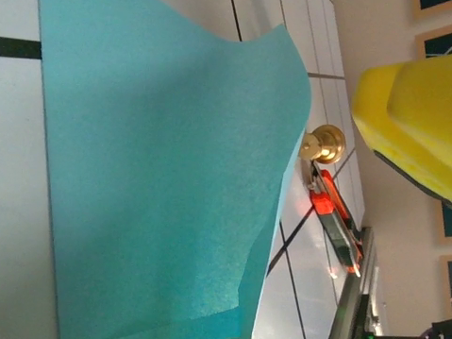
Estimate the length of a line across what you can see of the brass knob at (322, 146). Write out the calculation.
Physical size ≈ 3.0 cm
Edges: (319, 162), (328, 125)
Apparent size = √((328 − 319)² + (162 − 125)²) = 38 px
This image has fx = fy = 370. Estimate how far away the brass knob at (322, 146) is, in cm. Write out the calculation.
Distance from the camera = focal length × physical size ÷ apparent size = 370 × 3.0 ÷ 38 = 29.2 cm
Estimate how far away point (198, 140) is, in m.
0.14
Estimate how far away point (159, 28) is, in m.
0.12
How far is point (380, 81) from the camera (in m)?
0.11
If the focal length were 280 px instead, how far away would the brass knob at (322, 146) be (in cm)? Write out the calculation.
Distance from the camera = focal length × physical size ÷ apparent size = 280 × 3.0 ÷ 38 = 22.1 cm
